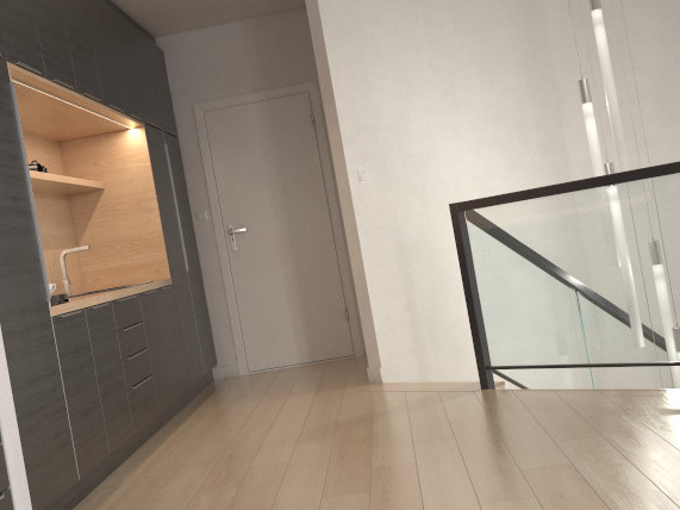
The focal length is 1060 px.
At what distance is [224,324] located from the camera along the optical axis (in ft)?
26.8

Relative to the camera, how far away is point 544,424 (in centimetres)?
456

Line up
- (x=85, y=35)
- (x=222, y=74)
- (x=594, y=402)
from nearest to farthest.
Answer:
(x=594, y=402) < (x=85, y=35) < (x=222, y=74)

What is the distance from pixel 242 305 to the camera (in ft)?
26.8

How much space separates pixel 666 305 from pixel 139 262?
11.3 feet

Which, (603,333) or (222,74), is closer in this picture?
(603,333)

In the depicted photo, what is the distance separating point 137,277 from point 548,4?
12.1 feet

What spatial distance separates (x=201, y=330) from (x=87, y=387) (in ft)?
10.1

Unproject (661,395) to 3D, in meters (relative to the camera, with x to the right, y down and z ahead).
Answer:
(1.41, 0.62, 4.81)

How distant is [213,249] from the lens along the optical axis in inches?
321

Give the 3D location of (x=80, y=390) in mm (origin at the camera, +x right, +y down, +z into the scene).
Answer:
(-1140, 595, 4564)

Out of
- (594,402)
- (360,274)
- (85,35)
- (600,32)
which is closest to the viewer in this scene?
(594,402)

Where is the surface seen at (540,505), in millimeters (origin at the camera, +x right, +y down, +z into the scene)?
(619, 781, 3366)

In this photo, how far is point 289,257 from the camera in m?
8.13

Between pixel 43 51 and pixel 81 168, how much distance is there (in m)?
2.13

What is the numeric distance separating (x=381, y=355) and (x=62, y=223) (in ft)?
7.25

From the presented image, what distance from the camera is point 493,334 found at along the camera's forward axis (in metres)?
5.64

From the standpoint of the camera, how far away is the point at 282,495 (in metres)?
4.02

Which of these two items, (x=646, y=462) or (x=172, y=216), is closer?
(x=646, y=462)

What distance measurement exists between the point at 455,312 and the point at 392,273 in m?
0.61

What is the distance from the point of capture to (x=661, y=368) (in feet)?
22.4

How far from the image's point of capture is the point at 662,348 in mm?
4945
